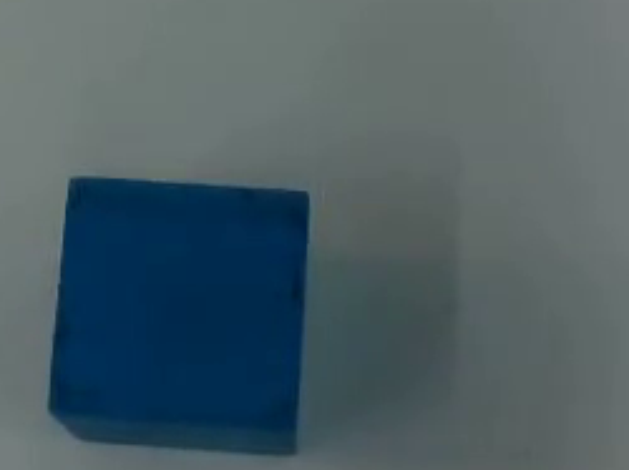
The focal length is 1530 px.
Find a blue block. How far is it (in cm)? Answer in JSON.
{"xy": [179, 333], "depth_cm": 30.6}
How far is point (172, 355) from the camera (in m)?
0.305
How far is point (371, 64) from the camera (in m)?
0.371
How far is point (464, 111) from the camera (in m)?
0.367
